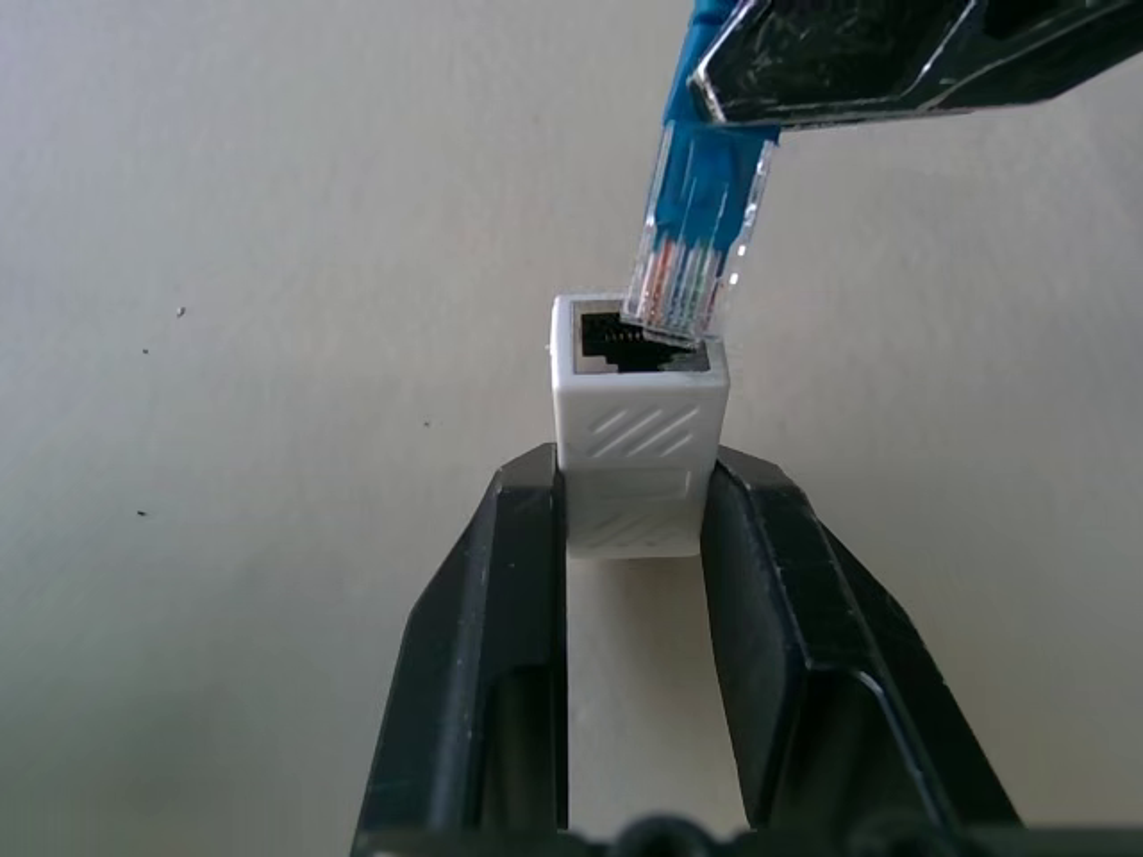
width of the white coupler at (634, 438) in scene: 2.0 centimeters.
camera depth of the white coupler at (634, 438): 8.6 centimeters.
